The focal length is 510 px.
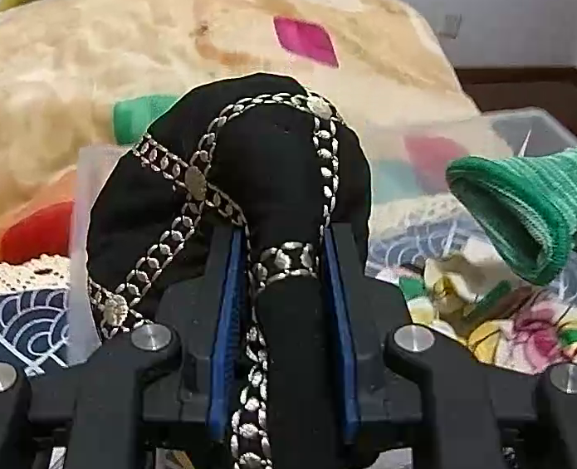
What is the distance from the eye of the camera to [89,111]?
17.77 inches

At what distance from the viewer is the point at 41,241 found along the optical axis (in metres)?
0.322

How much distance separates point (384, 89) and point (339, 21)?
0.143 meters

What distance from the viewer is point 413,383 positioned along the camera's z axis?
0.080m

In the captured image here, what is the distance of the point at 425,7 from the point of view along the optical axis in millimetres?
1596

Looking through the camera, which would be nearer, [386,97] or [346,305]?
[346,305]

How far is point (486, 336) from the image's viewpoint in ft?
0.524

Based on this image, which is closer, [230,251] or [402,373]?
[402,373]

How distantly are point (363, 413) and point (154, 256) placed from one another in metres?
0.081

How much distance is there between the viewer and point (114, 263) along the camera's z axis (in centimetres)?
14.2

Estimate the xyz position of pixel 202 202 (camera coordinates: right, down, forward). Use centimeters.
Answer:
(-2.2, -0.8, 12.9)

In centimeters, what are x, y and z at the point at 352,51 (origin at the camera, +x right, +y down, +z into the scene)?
(9.0, -25.2, 67.2)

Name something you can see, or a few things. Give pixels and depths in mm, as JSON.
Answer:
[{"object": "glove", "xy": [543, 199], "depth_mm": 140}]

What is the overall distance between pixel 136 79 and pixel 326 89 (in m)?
0.221

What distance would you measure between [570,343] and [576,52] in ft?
7.922

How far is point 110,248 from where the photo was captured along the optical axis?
0.144 metres

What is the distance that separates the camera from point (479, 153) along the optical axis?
28.1 cm

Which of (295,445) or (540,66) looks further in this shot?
(540,66)
